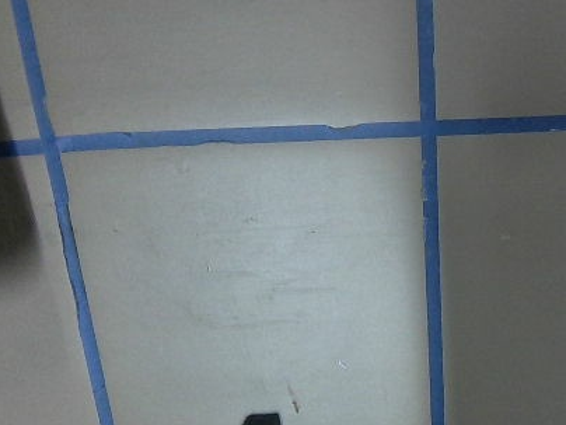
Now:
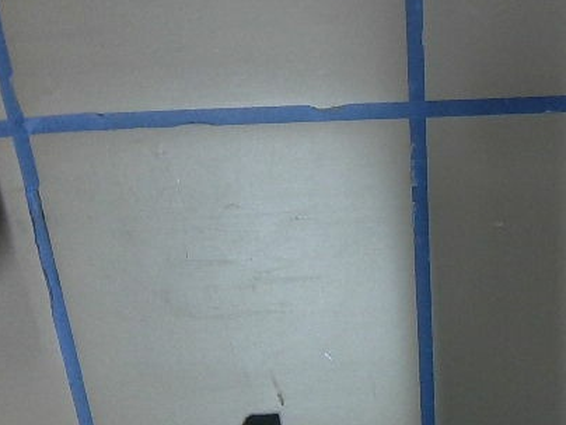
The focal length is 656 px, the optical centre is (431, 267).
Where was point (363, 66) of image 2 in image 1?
[377, 88]
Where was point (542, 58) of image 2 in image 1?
[548, 79]
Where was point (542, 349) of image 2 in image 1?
[549, 359]
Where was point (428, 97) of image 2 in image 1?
[438, 117]
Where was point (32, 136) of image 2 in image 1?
[63, 154]
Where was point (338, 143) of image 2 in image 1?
[353, 160]
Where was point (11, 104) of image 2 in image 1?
[44, 124]
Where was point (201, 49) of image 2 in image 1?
[224, 72]
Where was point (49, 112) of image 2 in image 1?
[80, 132]
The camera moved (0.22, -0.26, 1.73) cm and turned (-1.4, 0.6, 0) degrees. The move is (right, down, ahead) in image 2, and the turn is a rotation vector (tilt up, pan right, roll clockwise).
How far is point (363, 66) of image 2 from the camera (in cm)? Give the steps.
Same point in image 1: (377, 88)
Lens distortion: small
Corrected for the turn = (377, 88) rotated by (1.4, -0.6, 0) degrees = (370, 70)
Disparity in x = 370 - 363 = 7 px, too small to triangulate
Estimated depth ≈ 38.7 cm
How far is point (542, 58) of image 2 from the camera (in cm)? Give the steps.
Same point in image 1: (548, 79)
Lens distortion: small
Corrected for the turn = (548, 79) rotated by (1.4, -0.6, 0) degrees = (542, 62)
Disparity in y = 62 - 58 = 4 px, too small to triangulate
Estimated depth ≈ 38.8 cm
